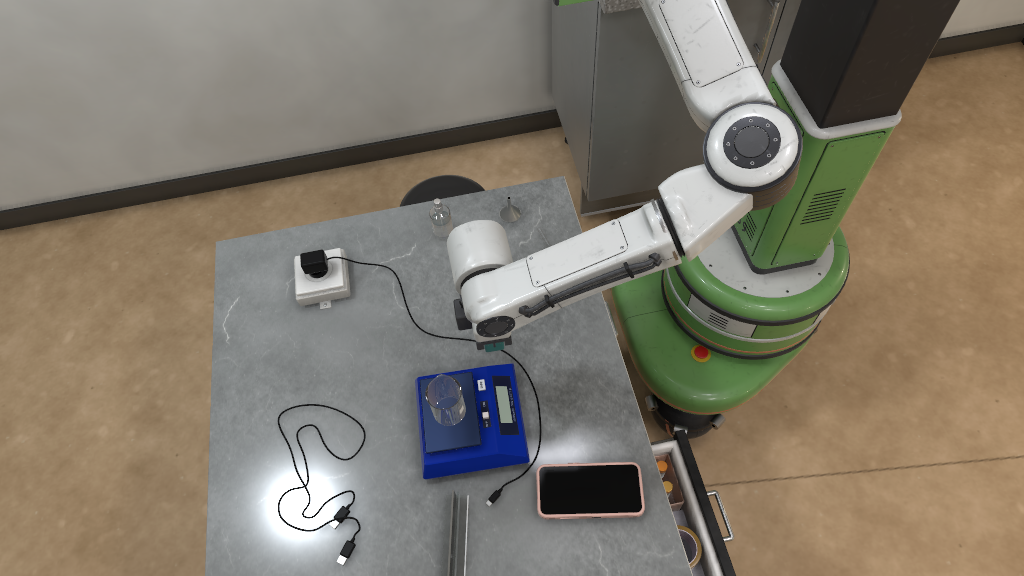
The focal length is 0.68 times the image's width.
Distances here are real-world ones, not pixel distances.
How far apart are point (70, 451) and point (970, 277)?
2.631 metres

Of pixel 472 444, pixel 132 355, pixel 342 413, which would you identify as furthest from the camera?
pixel 132 355

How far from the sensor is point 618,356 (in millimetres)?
1164

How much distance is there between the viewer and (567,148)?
8.001ft

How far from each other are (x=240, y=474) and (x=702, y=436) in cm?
121.5

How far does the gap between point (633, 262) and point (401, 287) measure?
1.965ft

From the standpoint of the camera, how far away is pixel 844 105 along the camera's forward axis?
1.131 meters

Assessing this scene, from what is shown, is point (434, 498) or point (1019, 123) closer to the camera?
point (434, 498)

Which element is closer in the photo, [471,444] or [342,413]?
[471,444]

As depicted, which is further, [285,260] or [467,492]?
[285,260]

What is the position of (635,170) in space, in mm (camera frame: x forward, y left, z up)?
(2036, -359, 341)

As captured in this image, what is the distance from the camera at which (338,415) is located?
113.3 cm

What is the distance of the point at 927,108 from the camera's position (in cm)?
245.2

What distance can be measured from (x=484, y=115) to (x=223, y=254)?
127.8 cm

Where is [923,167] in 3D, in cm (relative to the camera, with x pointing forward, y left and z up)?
(231.3, -135.9, 39.8)

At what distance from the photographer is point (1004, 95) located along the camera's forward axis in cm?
246.6

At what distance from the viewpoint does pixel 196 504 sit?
72.35 inches

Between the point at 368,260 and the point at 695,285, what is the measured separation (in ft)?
2.372

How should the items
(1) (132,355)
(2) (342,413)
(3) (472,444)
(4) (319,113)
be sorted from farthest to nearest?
(4) (319,113) > (1) (132,355) > (2) (342,413) > (3) (472,444)

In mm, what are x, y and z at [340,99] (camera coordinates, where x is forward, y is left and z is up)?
(2215, 542, 596)

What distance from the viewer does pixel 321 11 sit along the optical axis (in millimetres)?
1950

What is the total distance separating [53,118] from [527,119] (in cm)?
145.5

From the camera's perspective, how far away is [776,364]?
1.688m
